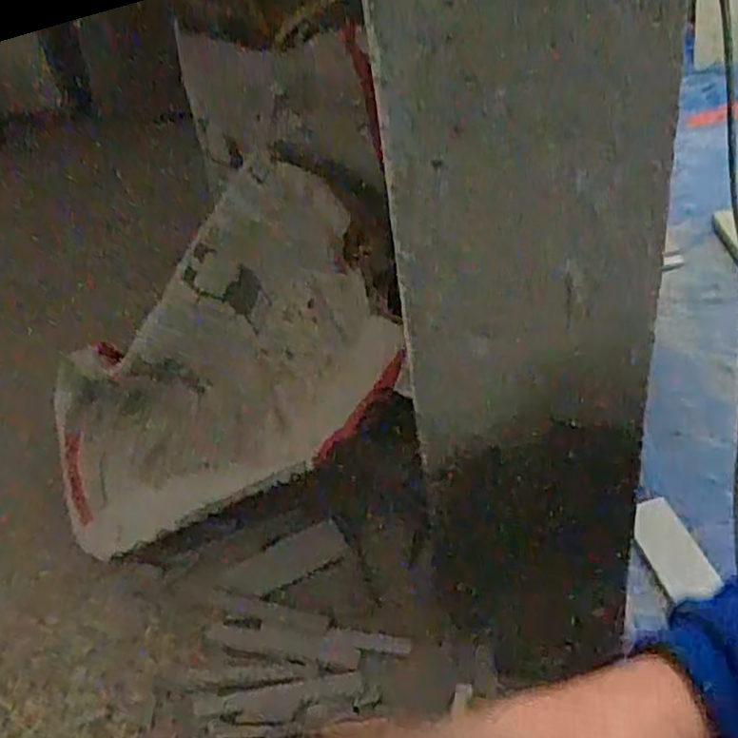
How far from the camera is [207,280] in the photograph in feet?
2.410

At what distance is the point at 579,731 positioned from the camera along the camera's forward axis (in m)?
0.249

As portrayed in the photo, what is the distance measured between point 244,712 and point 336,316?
0.358 m

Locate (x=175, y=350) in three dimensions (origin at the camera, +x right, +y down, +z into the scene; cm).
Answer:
(-20.5, -2.0, 77.8)

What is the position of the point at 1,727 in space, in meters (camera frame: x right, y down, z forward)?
(-0.336, 0.327, 0.671)

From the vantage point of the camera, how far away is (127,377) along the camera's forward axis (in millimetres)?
796

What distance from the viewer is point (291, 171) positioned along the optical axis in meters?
0.645

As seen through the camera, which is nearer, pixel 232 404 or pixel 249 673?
pixel 249 673

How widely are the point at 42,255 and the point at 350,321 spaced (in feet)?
1.265

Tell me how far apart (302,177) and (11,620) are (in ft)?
1.774

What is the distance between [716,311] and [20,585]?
3.244ft

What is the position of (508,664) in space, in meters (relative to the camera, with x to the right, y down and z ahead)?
(0.131, 0.277, 0.689)

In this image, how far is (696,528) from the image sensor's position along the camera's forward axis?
30.96 inches

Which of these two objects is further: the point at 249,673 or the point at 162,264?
the point at 162,264

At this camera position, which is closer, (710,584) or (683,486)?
(710,584)

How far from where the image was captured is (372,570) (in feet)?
2.345

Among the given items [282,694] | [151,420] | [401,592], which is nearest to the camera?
[282,694]

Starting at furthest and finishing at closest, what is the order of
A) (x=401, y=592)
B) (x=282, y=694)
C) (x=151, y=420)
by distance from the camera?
1. (x=151, y=420)
2. (x=401, y=592)
3. (x=282, y=694)

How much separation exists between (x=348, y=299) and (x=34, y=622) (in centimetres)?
47.3

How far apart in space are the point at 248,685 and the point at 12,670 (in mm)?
243

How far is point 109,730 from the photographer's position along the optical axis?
2.145 ft

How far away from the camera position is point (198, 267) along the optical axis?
733mm

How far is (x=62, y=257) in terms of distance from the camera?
0.791 meters
